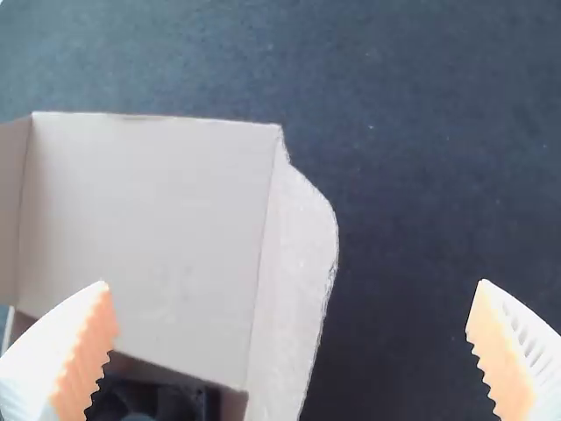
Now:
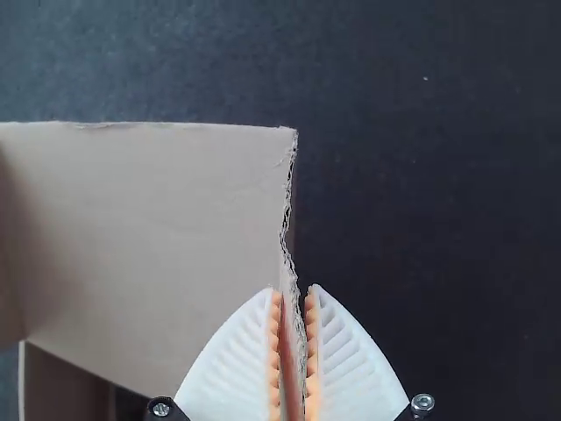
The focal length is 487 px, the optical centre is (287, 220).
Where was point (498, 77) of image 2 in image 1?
[433, 128]
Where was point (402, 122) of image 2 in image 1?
[350, 161]
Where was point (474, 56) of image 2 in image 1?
[415, 111]
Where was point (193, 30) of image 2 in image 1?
[181, 76]
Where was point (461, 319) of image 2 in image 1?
[394, 320]
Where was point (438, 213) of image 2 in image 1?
[376, 233]
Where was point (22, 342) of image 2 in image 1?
[12, 308]
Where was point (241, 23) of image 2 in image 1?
[222, 74]
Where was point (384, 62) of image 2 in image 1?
[338, 113]
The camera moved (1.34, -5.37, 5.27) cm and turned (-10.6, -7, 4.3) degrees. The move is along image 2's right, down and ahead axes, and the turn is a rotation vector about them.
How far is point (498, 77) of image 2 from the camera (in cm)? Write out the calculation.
Match in image 1: (433, 128)
Lens distortion: too large to triangulate
Estimated depth: about 26.8 cm
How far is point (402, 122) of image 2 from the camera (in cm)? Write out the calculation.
Match in image 1: (350, 161)
Lens distortion: too large to triangulate
Estimated depth: about 28.4 cm
